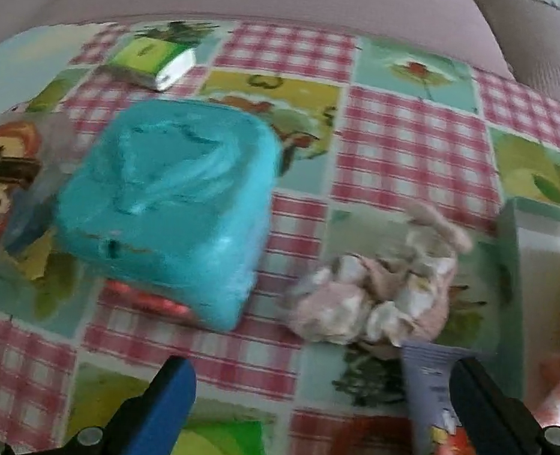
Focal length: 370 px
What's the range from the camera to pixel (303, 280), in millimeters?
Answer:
185 millimeters from the camera.
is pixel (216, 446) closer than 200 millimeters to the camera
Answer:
Yes.
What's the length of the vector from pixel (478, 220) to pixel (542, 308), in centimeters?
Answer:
Just about 7.6 centimeters.
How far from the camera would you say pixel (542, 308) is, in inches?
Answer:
Close to 7.5 inches.
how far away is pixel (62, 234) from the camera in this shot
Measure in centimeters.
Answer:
The depth is 12.4 centimeters.
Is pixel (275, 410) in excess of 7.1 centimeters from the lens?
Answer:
Yes.
